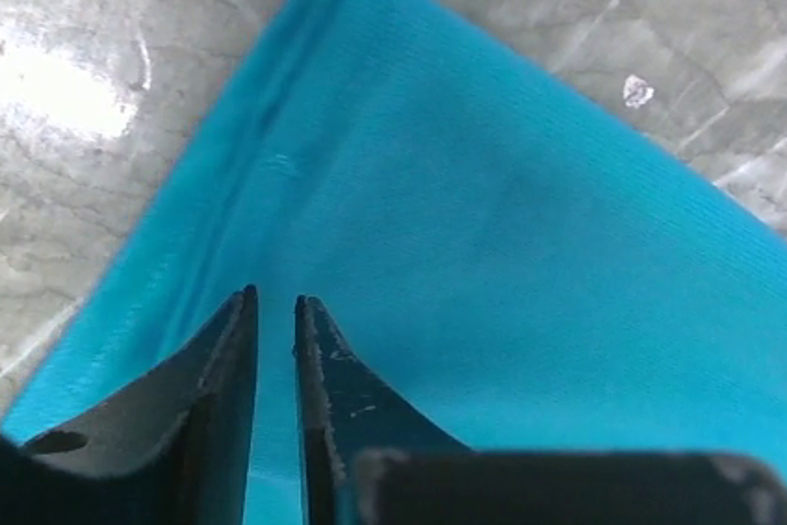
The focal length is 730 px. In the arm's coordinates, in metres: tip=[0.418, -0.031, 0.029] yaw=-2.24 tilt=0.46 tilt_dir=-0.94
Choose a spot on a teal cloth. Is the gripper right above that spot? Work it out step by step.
Teal cloth: at (535, 273)
Where the gripper would land: (270, 281)
Error right in the image ≈ 0.060 m
Error up in the image ≈ -0.001 m
Image right, in the arm's axes = (cos(yaw), sin(yaw)) = (cos(-2.24), sin(-2.24)) = (-0.620, -0.784)
Image up, in the arm's axes = (-sin(yaw), cos(yaw)) = (0.784, -0.620)
Move = error right · image right + error up · image up = 0.060 · (-0.620, -0.784) + (-0.001) · (0.784, -0.620) = (-0.038, -0.046) m
Target = tip + move = (0.418, -0.031) + (-0.038, -0.046) = (0.380, -0.077) m
Distance to move = √((-0.038)² + (-0.046)²) = 0.060 m
Lined up (within 0.02 m)? 0.060 ≥ 0.02, so no
